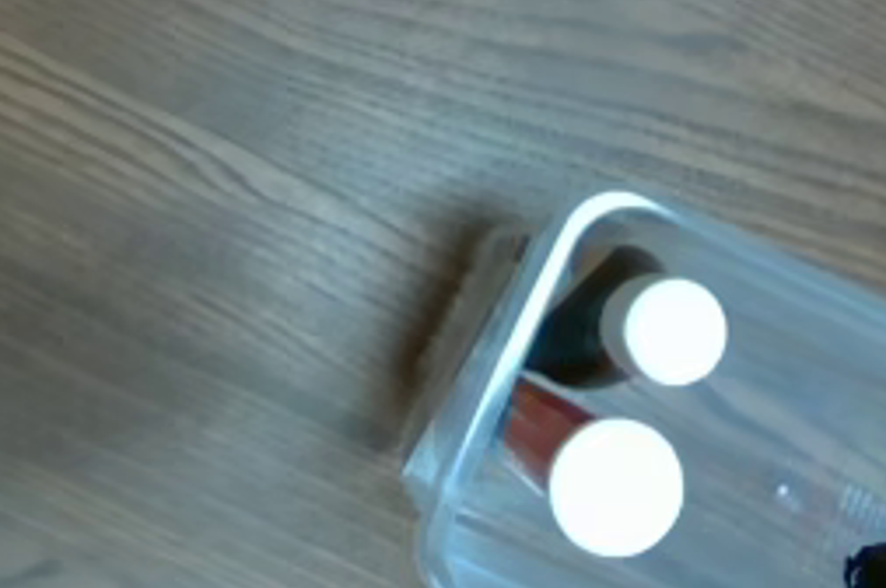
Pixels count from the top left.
If the hand sits mid-frame, which side of it, right or left, has more room to spare because of the white cap located at (618, 474)? left
If this photo were cut into a left photo and a right photo, which one, left or right, would the white cap located at (618, 474) mostly be missing from? left
